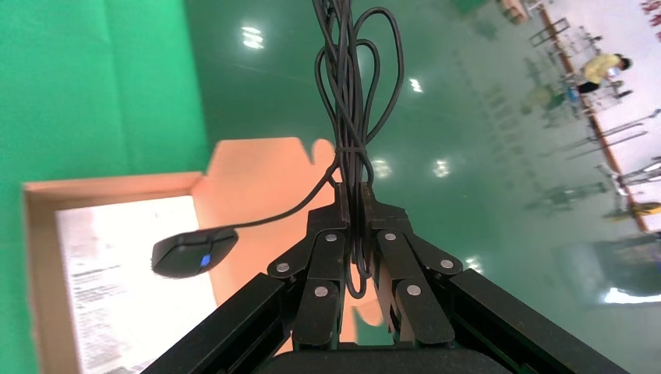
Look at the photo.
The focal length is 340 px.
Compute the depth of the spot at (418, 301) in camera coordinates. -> 8.4 cm or so.
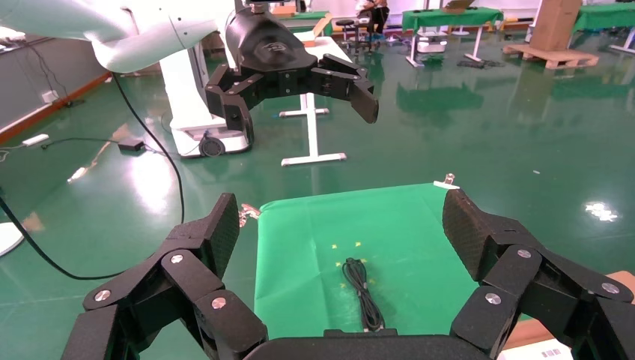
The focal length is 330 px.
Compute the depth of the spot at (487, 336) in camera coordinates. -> 7.0 cm or so.
